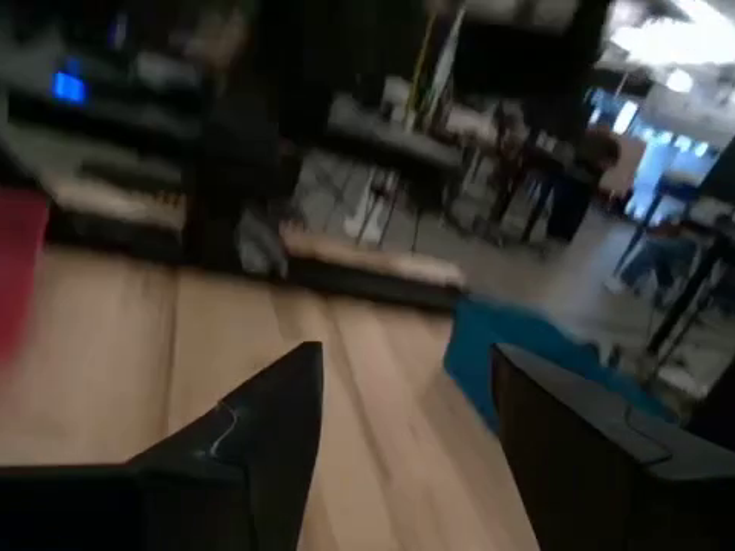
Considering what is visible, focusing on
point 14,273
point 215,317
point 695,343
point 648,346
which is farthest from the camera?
point 695,343

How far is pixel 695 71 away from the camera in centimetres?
445.8

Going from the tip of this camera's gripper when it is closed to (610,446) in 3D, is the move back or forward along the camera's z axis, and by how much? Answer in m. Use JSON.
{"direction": "back", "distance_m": 0.046}

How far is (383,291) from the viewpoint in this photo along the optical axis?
58.3 cm

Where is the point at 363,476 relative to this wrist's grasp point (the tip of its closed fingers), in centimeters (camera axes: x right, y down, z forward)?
(-1.1, 11.5, 21.9)

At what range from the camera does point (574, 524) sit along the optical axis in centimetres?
7.2

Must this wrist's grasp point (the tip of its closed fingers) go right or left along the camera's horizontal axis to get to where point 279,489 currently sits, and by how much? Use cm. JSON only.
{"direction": "left", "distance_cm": 2.1}

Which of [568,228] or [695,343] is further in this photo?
[568,228]

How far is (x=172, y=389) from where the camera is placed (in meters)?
0.34

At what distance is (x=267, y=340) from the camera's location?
0.43 m

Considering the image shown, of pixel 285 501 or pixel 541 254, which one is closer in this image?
pixel 285 501

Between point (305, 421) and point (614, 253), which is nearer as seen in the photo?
point (305, 421)

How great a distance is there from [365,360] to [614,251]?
4.74 metres

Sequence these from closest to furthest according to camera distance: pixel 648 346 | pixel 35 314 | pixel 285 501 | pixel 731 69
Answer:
pixel 285 501, pixel 35 314, pixel 648 346, pixel 731 69

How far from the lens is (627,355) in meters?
2.94

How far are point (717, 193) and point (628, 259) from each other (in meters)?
1.75

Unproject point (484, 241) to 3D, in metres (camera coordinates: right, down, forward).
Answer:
(1.044, -0.308, 4.468)

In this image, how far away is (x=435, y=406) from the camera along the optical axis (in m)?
0.43

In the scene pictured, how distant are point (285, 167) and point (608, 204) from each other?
15.594 ft

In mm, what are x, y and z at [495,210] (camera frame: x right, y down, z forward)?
(1217, -621, 4769)

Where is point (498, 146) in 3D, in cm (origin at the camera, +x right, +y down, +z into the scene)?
(120.5, -119.5, 461.0)

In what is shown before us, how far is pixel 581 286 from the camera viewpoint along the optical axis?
4.22m

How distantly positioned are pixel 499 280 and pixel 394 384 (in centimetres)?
328.9

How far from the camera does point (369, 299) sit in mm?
576

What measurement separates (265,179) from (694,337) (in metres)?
4.03

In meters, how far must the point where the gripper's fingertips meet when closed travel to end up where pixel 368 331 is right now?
0.41

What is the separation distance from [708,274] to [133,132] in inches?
119.72
